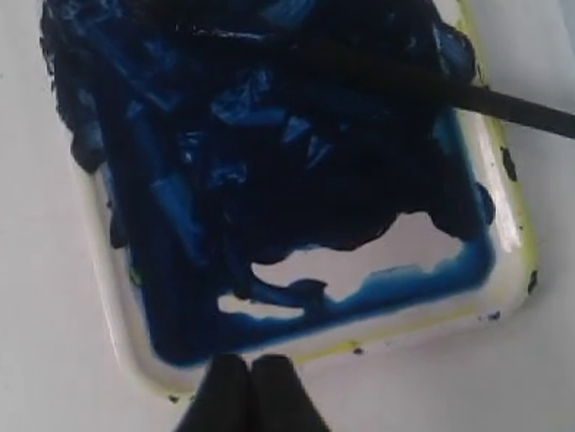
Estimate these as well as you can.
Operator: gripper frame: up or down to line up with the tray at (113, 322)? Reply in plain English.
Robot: For pointing at the tray at (113, 322), the required vertical shift in the tool frame is down.
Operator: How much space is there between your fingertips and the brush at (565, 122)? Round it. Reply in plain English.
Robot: Distance from the fingertips to the brush at (565, 122): 11 inches.
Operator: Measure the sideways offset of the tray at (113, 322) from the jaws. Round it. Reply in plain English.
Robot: The left-right offset of the tray at (113, 322) with respect to the end effector is 2 inches left.
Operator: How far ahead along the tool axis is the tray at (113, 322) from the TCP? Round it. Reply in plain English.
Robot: Projected onto the approach axis, the distance from the fingertips to the tray at (113, 322) comes to 7 inches.
